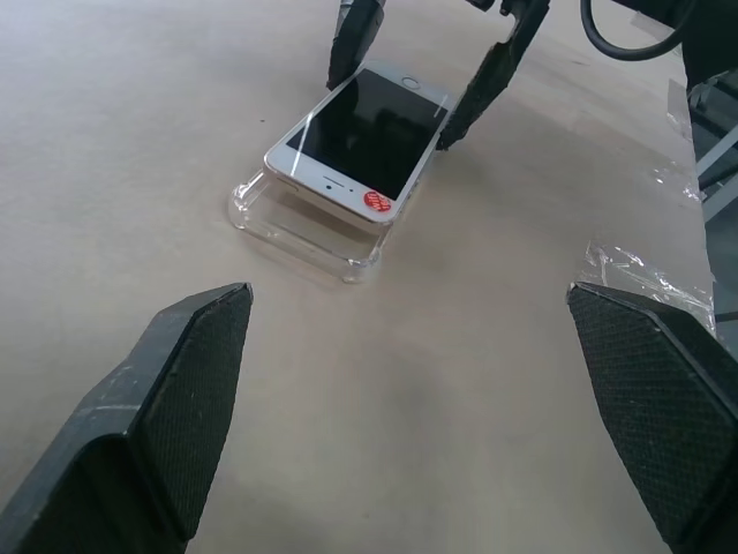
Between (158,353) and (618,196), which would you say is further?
(618,196)

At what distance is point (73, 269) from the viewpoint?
0.133 metres

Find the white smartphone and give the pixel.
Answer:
(359, 137)

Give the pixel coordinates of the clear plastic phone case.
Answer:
(301,225)

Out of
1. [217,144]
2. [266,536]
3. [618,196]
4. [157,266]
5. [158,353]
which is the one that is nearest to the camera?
[158,353]

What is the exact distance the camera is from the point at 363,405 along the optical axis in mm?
132

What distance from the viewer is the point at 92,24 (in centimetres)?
21.2

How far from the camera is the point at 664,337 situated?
0.227 feet

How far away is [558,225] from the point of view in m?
0.223

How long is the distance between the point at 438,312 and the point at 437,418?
0.043 metres

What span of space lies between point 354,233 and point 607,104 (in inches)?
11.46

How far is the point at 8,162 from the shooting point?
15.1cm

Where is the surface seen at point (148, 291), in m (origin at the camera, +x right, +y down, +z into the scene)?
(-0.067, 0.004, 0.136)

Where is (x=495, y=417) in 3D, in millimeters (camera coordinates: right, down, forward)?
(39, 43, 140)

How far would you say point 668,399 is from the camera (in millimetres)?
68

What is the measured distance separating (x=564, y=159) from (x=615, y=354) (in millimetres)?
220

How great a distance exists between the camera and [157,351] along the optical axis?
0.215 ft

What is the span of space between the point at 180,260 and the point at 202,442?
0.295ft

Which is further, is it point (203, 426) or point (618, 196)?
point (618, 196)
